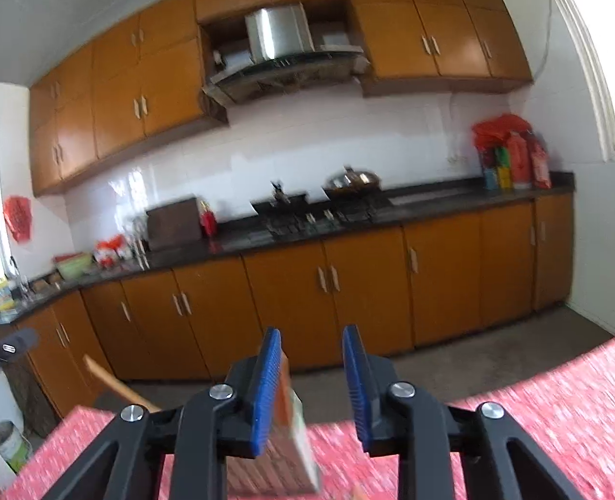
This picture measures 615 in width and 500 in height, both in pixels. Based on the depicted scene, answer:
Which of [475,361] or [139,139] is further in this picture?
[139,139]

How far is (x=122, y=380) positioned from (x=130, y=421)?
6.835 feet

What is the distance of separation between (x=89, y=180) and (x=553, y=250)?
319.1 cm

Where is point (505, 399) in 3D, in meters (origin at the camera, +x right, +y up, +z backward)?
(0.302, -0.226, -0.340)

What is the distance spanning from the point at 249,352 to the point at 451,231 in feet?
3.796

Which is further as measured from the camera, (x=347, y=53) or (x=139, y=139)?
(x=139, y=139)

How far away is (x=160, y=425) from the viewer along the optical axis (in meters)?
0.067

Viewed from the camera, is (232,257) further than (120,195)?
No

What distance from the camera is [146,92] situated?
4.465ft

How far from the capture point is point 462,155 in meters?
1.712

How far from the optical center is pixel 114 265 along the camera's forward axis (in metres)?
1.677

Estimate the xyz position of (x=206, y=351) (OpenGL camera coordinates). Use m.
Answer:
(-0.542, -0.537, -1.466)

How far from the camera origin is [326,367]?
1.504 metres

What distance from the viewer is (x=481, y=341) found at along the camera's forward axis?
1362 millimetres

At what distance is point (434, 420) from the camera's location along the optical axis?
61 mm

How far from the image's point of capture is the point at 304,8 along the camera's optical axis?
53.62 inches

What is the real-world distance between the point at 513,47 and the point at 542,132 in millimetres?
578

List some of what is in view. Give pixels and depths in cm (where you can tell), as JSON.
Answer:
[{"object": "utensil holder", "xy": [284, 463], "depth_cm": 25.4}, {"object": "wok", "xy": [354, 182], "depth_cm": 142.1}, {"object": "wooden stick", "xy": [120, 388]}, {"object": "dark kitchen counter", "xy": [434, 209], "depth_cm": 132.8}, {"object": "cloth", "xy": [579, 429]}]
